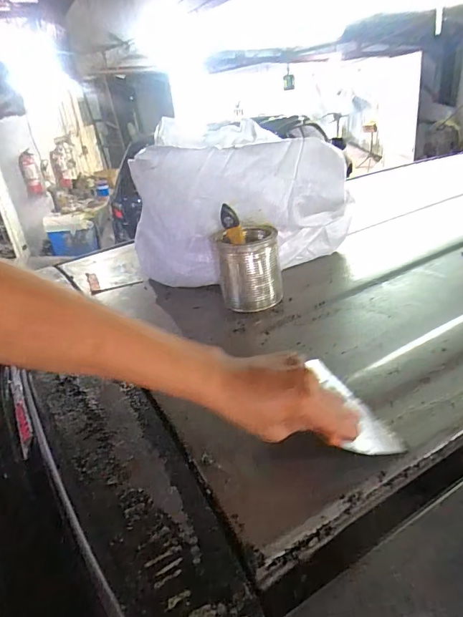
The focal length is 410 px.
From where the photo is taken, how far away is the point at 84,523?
0.366 m

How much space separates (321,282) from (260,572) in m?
0.464

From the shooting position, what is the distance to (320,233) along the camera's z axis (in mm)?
752

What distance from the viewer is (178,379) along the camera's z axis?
35.3 cm

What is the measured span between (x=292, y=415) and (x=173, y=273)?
1.447ft

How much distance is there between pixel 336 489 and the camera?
14.61 inches

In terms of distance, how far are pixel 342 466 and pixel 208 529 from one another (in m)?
0.134

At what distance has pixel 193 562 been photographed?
331 mm

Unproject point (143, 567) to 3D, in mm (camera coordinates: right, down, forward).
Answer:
(-70, 206, 329)

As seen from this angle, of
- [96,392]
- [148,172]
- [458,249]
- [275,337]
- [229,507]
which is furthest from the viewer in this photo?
[458,249]

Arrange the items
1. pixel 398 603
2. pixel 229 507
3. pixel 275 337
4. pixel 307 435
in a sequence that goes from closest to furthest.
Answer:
pixel 398 603 < pixel 229 507 < pixel 307 435 < pixel 275 337

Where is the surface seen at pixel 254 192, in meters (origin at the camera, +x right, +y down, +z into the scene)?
(0.034, -0.174, 0.625)

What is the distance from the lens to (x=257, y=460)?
0.407m

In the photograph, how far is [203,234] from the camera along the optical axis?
0.681 m

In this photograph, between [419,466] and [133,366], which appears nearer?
[133,366]

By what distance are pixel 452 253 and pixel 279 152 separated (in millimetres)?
365

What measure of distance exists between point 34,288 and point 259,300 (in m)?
0.371

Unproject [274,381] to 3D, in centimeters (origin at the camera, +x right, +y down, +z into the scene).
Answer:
(3.7, 6.3, 35.8)

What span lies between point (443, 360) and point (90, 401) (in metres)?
0.430

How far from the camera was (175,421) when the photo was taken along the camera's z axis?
1.514 ft

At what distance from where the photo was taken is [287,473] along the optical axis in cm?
39.1

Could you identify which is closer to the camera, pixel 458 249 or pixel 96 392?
pixel 96 392

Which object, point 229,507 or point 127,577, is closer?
point 127,577
